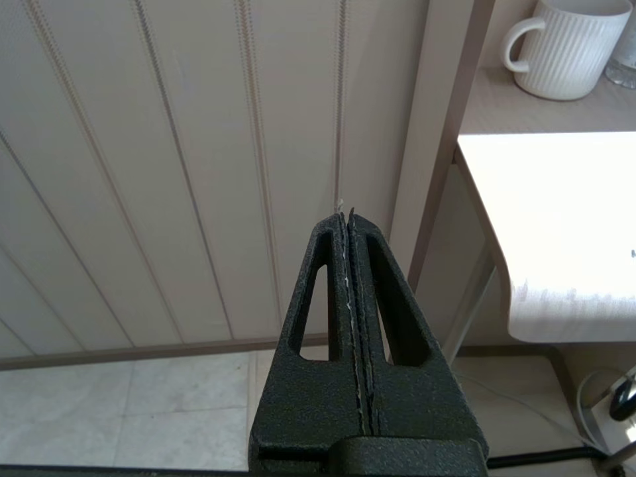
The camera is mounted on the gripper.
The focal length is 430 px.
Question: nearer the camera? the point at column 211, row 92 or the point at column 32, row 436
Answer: the point at column 211, row 92

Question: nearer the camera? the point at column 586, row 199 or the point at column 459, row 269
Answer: the point at column 586, row 199

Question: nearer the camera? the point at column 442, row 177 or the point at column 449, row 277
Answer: the point at column 442, row 177

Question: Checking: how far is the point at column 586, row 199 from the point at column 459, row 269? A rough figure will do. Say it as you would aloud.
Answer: fifty-four centimetres

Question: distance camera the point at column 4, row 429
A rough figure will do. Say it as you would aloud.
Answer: one hundred fifteen centimetres

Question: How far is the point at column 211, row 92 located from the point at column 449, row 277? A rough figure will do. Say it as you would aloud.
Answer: sixty-four centimetres

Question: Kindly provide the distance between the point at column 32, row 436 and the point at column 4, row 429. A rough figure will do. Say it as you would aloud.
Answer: nine centimetres

